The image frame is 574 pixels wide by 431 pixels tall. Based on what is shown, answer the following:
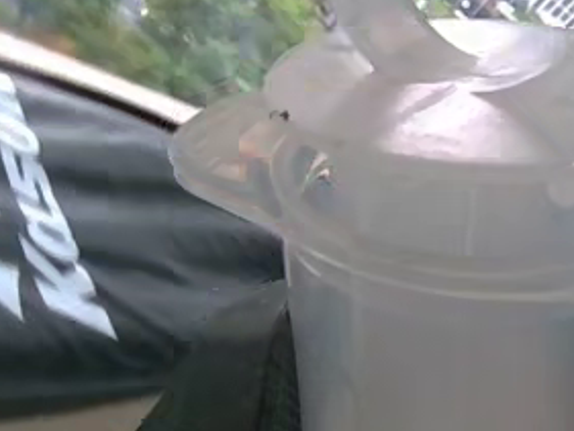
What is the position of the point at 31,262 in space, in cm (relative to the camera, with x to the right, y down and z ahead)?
(-10.9, 2.0, 35.4)

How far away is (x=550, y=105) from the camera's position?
7.4 cm

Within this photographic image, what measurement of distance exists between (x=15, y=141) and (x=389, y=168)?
0.367 metres

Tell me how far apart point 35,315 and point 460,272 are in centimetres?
29.0

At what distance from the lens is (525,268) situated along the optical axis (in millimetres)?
67

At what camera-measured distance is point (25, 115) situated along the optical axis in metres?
0.428

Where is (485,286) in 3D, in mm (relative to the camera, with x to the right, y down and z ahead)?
(17, 6, 68)

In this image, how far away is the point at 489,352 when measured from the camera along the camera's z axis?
71 millimetres

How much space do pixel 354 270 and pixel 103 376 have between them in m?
0.281

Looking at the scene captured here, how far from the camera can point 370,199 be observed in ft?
0.232

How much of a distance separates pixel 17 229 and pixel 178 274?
0.262 ft

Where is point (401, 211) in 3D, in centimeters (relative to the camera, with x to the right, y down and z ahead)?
(1.0, 0.0, 6.9)

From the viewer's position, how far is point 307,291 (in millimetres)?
79

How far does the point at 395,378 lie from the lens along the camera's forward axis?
0.245ft

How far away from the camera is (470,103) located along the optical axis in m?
0.075

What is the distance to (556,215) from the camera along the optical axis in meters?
0.067
